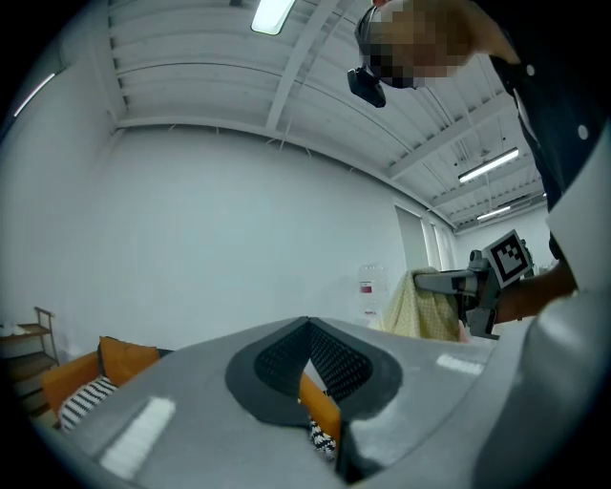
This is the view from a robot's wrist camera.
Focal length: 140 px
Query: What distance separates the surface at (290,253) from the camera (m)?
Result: 1.19
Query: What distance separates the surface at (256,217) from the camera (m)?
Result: 1.14
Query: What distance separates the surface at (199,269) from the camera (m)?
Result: 0.88
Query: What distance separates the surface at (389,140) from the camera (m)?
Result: 1.42
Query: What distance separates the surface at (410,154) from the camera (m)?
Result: 1.55
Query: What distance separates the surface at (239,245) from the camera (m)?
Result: 1.03
